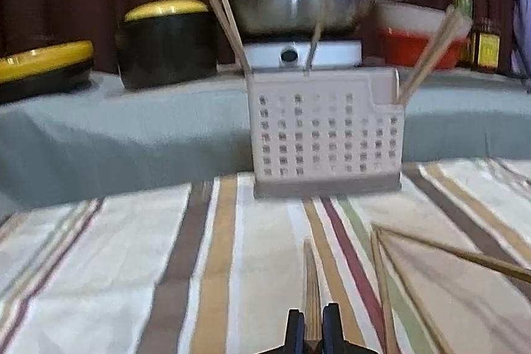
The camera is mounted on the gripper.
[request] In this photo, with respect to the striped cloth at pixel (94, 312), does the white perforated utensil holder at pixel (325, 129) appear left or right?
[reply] right
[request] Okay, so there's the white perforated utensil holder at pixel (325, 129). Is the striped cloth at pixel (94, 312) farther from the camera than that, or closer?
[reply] closer
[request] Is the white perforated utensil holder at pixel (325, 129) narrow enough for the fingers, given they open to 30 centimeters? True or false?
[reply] true
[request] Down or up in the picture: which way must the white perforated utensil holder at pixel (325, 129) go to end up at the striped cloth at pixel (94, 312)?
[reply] down
